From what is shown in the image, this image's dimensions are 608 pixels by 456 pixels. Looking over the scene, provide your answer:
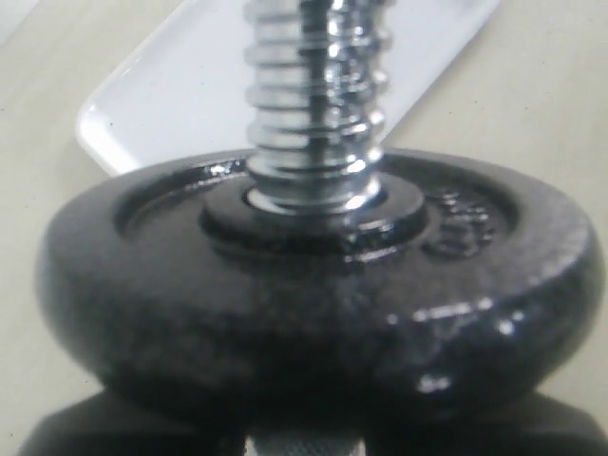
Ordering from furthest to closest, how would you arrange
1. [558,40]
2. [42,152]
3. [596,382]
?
[42,152]
[558,40]
[596,382]

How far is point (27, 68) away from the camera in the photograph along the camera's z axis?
1.418 ft

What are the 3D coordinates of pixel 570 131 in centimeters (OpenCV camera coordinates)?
(15.7, -4.4, 27.6)

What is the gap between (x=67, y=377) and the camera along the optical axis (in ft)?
0.981

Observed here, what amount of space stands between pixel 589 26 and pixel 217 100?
25.8 cm

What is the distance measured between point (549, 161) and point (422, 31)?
5.17 inches

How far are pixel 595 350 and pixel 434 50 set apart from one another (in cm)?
20.9

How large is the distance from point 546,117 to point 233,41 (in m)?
0.240

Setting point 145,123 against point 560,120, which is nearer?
point 560,120

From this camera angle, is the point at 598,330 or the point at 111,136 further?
the point at 111,136

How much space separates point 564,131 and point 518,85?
0.140 feet

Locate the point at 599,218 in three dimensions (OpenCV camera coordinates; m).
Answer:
(0.158, 0.006, 0.251)

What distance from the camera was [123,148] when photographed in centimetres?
36.5

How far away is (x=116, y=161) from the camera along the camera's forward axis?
362mm

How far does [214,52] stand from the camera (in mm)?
383

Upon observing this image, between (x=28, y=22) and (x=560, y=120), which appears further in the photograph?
(x=28, y=22)

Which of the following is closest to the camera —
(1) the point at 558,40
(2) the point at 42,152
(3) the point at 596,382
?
(3) the point at 596,382

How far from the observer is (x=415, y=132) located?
0.303 m

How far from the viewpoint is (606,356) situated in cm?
22.4

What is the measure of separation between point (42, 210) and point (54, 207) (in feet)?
0.038

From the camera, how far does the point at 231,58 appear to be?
37.5 centimetres

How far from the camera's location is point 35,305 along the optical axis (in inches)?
12.76

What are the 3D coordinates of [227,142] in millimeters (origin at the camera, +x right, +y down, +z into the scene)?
(-54, -46, 339)
